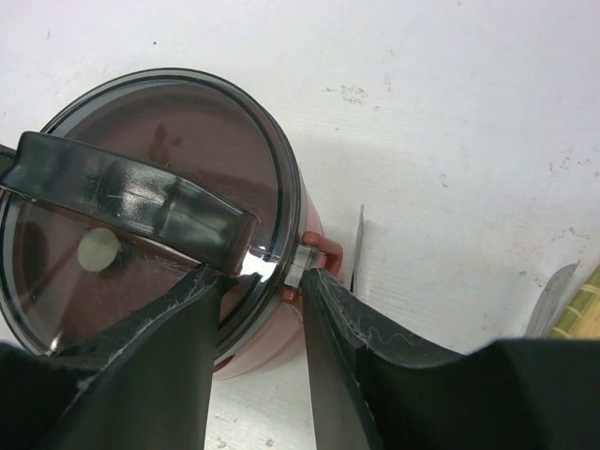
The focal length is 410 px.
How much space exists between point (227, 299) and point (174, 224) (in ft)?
0.115

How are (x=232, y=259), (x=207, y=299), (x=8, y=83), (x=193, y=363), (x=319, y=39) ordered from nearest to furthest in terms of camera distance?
(x=193, y=363), (x=207, y=299), (x=232, y=259), (x=319, y=39), (x=8, y=83)

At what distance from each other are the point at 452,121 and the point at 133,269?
0.293 metres

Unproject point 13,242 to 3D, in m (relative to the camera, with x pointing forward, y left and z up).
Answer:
(0.175, 0.131, -0.008)

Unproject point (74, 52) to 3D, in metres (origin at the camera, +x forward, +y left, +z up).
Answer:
(0.468, 0.272, 0.209)

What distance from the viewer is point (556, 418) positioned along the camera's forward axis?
0.104 ft

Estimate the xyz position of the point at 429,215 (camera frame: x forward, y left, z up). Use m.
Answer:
(0.330, -0.102, 0.008)

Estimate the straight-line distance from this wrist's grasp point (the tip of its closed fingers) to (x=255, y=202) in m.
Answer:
0.029

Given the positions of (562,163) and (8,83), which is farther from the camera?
(8,83)

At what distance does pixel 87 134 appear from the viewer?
18.8 centimetres

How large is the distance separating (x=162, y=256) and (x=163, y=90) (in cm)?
8.2

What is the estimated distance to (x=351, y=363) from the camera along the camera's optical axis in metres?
0.073

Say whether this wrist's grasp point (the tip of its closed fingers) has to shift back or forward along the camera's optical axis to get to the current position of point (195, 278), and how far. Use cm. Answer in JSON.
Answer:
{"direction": "back", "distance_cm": 2.5}

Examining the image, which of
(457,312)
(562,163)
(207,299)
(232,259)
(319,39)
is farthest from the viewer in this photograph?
(319,39)

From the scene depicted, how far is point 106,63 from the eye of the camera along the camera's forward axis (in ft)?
1.481

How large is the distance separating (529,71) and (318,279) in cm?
32.9

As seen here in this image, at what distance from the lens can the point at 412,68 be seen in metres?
0.375

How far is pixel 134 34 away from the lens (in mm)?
457

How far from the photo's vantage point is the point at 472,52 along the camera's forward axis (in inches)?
14.56

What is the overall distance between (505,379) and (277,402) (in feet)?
0.982

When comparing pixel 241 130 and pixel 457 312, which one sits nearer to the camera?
pixel 241 130

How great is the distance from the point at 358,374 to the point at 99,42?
0.529m

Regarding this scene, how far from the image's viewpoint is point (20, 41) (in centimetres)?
49.3

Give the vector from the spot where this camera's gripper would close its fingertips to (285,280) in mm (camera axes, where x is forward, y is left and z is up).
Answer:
(7, -9, -3)

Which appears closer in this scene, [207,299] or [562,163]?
[207,299]

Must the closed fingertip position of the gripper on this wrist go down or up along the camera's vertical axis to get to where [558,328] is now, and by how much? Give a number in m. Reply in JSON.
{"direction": "down", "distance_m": 0.050}

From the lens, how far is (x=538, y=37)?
0.363 m
